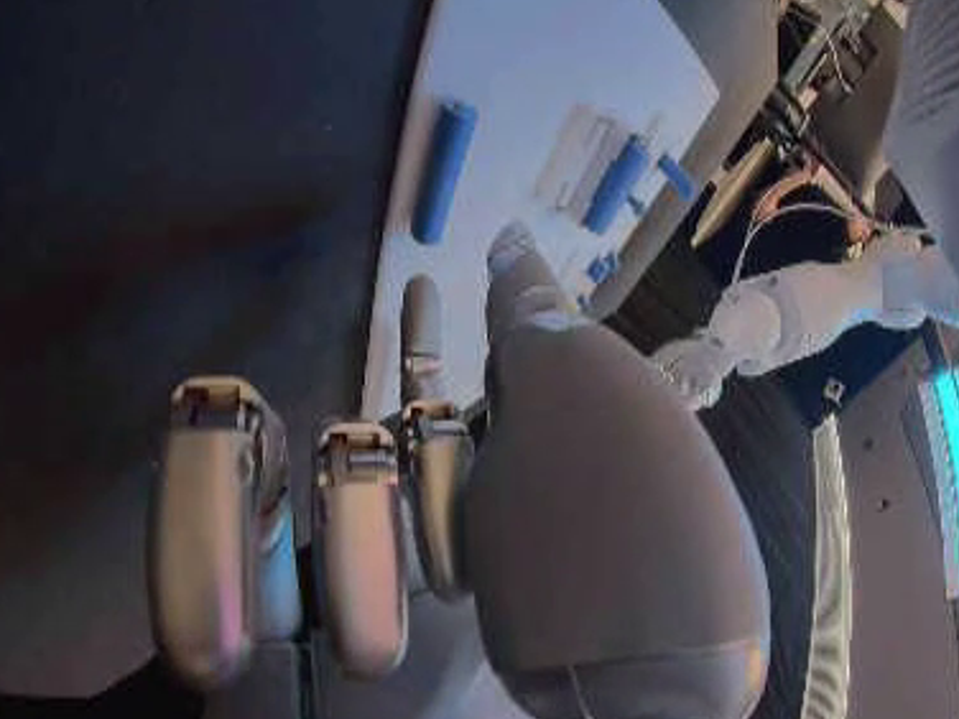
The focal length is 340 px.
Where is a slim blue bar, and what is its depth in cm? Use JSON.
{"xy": [445, 167], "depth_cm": 11.7}
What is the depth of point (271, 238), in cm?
10.6
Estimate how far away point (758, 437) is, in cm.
165.8
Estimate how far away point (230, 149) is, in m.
0.074
